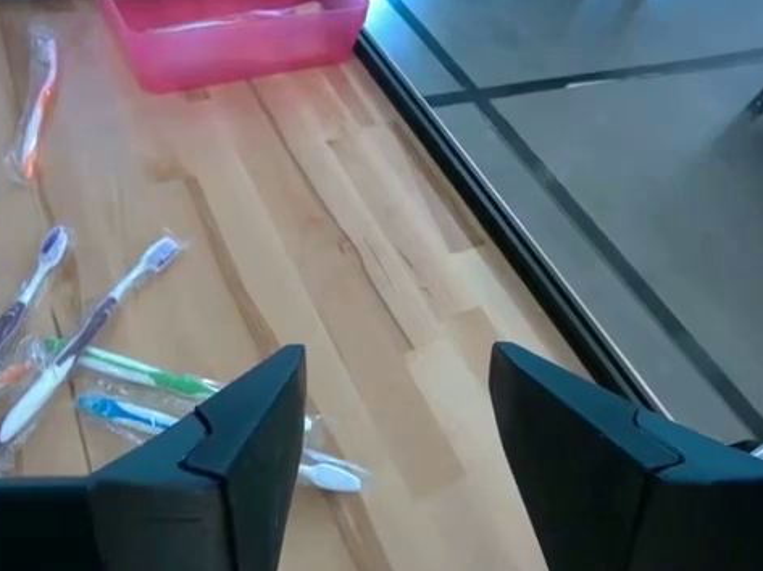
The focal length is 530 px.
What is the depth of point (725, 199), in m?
2.060
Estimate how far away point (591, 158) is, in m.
2.029
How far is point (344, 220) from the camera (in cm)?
46.3
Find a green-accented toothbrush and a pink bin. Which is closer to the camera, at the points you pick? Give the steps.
Green-accented toothbrush: pixel (99, 360), depth ≈ 34.4 cm
Pink bin: pixel (263, 37), depth ≈ 52.1 cm
Depths: 34.4 < 52.1
Closer to the camera: green-accented toothbrush
